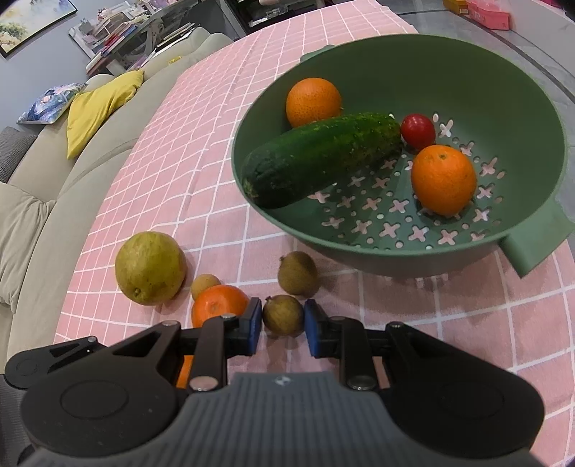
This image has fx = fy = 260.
Question: I'd like the distance from the camera to point (x=364, y=278). Use inches. Round it.
Answer: 6 inches

Question: Depth check: is point (x=221, y=40) in front of point (x=172, y=133) from the camera's point of view? Yes or no?
Answer: No

Question: How far is it from point (x=172, y=133) over to point (x=116, y=96) (inches)? Round it.
Answer: 30 inches

Question: Give the 3D distance separating point (x=353, y=99) and point (x=364, y=278). Use inches. Round it.
Answer: 6 inches

Question: What distance is point (x=221, y=196) from the camera at (inches)? Round it.
Answer: 11 inches

Question: Not the pixel distance, the real one: how far is point (x=122, y=177) from point (x=221, y=196) (inches)? Round it.
Answer: 13 inches

